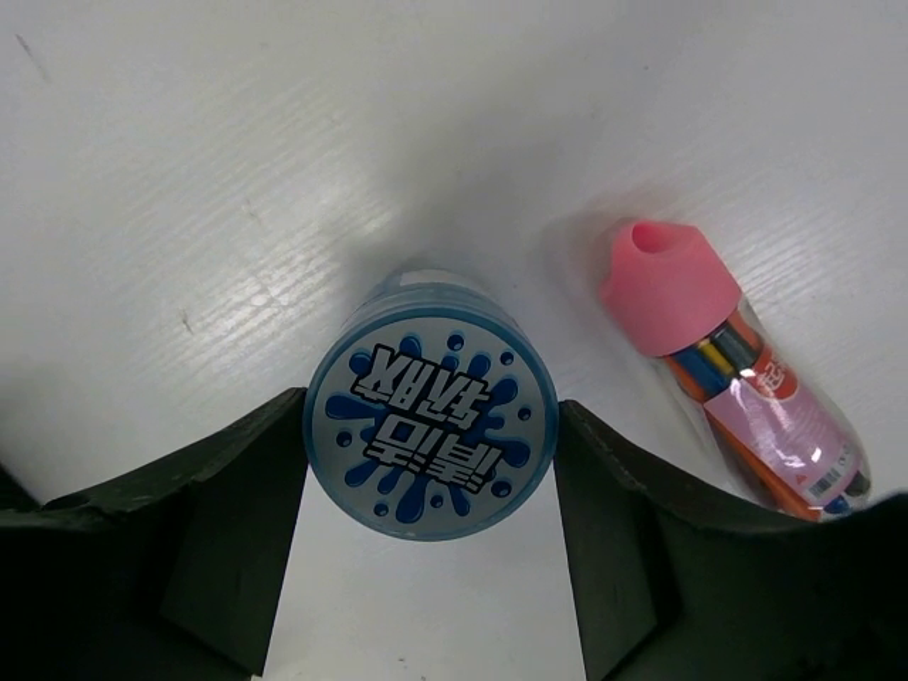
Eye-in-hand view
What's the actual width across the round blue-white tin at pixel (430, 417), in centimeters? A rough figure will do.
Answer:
6
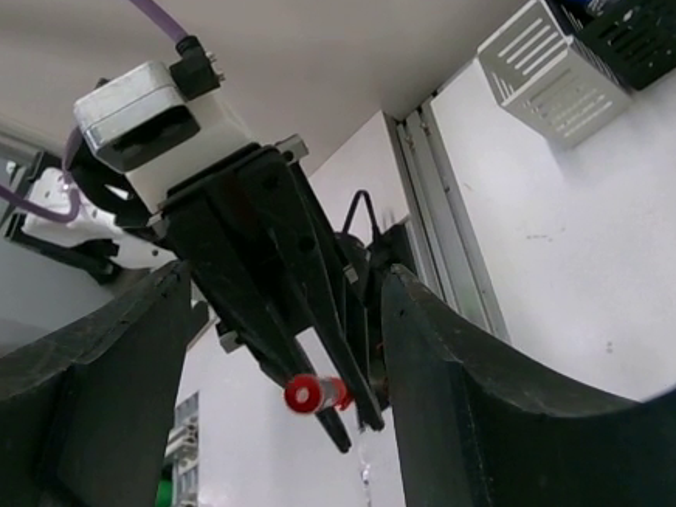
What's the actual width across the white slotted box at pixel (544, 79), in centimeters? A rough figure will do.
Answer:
8
